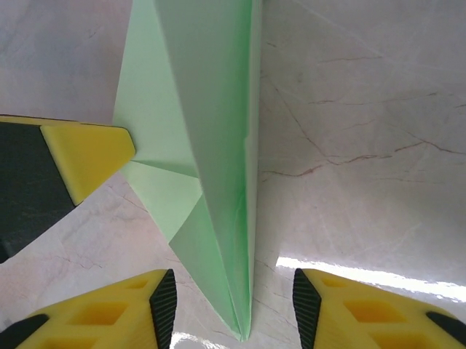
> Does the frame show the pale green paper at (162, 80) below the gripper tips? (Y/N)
N.
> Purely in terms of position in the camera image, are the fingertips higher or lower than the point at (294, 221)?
The fingertips are lower in the camera image.
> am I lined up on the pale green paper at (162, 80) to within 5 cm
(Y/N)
N
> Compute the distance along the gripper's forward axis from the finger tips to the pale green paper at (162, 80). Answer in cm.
Ignoring sideways offset, the pale green paper at (162, 80) is ahead of the fingertips along the tool axis by 7.5 cm.
